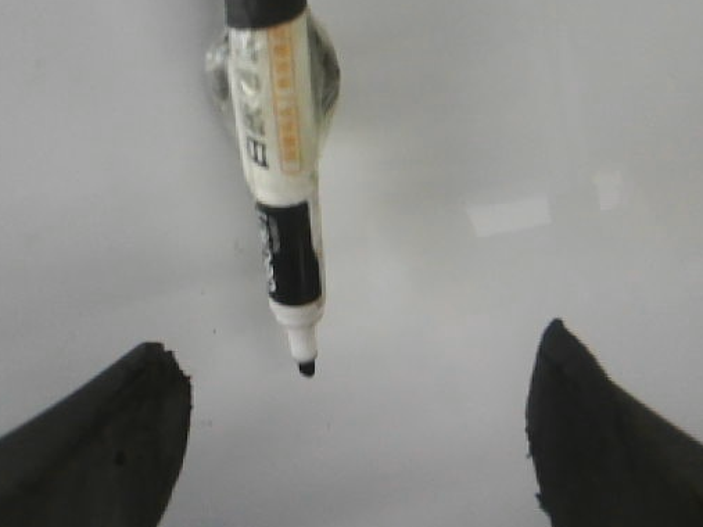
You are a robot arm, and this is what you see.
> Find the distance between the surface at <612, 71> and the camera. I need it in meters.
0.175 meters.
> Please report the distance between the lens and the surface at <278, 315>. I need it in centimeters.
17.2 centimeters.
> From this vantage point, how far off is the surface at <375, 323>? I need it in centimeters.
21.6 centimeters.
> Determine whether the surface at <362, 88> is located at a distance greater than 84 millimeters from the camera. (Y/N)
Y.
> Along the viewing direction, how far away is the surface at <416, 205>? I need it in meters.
0.191 meters.
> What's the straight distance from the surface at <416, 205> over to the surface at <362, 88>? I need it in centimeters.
3.9 centimeters.
